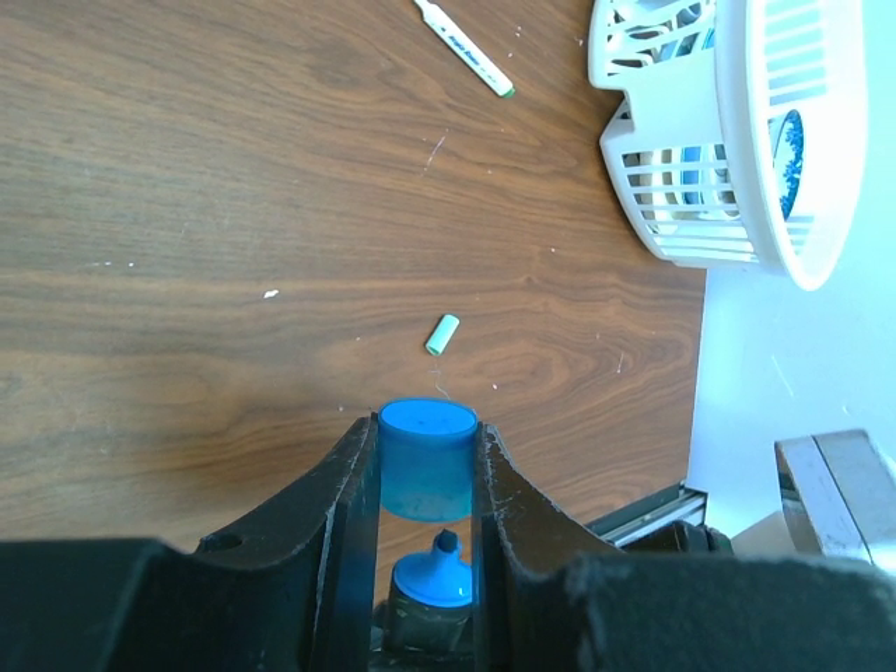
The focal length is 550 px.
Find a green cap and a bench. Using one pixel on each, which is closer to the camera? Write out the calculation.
Green cap: pixel (443, 335), depth ≈ 40.5 cm
Bench: pixel (168, 212), depth ≈ 27.2 cm
Comparison: 27.2 < 40.5
Closer: bench
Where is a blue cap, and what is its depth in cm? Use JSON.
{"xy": [427, 455], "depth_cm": 13.6}
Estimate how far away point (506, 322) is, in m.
0.464
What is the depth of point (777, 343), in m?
0.757
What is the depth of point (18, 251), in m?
0.232
